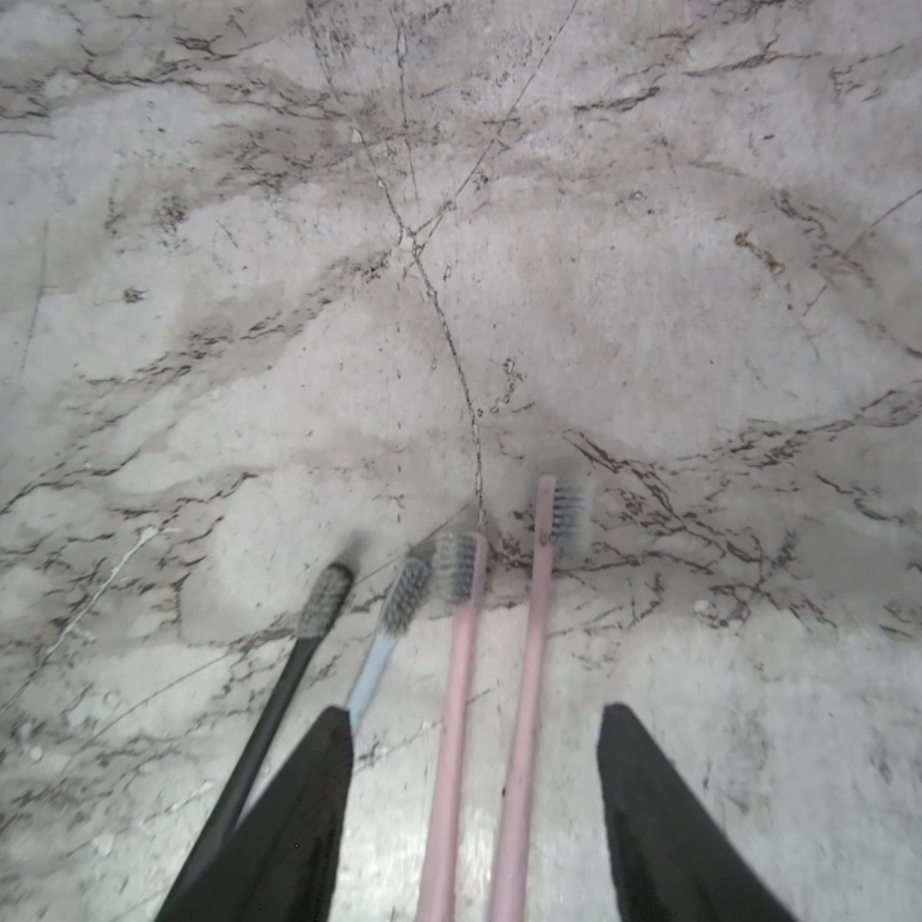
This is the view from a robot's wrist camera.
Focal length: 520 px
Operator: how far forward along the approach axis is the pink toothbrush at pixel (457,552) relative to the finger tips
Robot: Estimated 7.6cm.
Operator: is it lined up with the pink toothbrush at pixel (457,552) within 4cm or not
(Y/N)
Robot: Y
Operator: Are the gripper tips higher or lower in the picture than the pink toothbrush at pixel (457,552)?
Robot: The gripper tips are lower in the picture.
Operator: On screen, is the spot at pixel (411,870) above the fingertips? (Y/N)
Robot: N.
